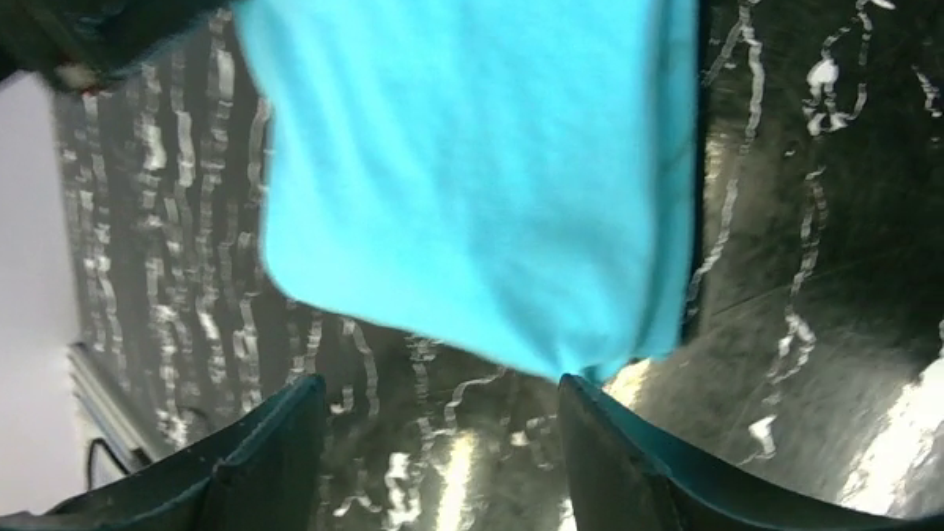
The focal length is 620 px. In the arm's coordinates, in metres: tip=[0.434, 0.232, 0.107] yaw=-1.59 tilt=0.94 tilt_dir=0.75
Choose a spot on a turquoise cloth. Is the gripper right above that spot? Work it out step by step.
Turquoise cloth: pixel (479, 84)
Where the gripper would land: (595, 325)
Error right in the image ≈ -0.042 m
Error up in the image ≈ 0.077 m
Image right, in the arm's axes = (cos(yaw), sin(yaw)) = (cos(-1.59), sin(-1.59)) = (-0.019, -1.000)
Image up, in the arm's axes = (-sin(yaw), cos(yaw)) = (1.000, -0.019)
Move = error right * image right + error up * image up = -0.042 * (-0.019, -1.000) + 0.077 * (1.000, -0.019) = (0.078, 0.041) m
Goal = tip + move = (0.434, 0.232) + (0.078, 0.041) = (0.512, 0.273) m
Length of the move = sqrt(0.078^2 + 0.041^2) = 0.088 m
Lined up (within 0.02 m)? 0.088 >= 0.02, so no
